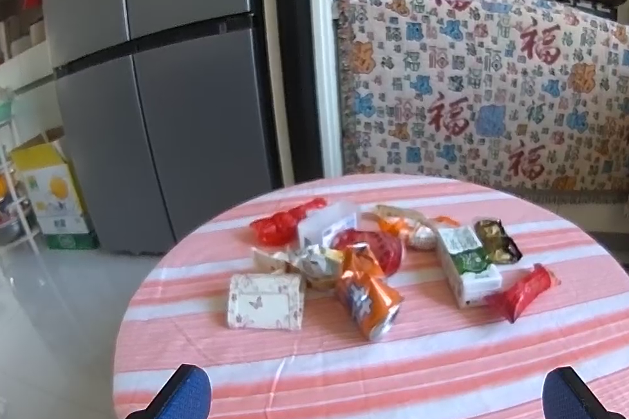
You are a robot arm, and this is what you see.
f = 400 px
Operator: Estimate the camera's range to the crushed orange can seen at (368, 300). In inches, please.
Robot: 14.4 inches
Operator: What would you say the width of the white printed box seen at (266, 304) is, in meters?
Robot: 0.058 meters
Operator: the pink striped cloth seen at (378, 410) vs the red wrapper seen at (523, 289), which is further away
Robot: the red wrapper
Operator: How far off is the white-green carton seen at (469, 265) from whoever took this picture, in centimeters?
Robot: 43.3 centimeters
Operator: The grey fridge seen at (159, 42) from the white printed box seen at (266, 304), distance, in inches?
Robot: 36.1 inches
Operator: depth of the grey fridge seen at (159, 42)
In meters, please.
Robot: 0.862 meters
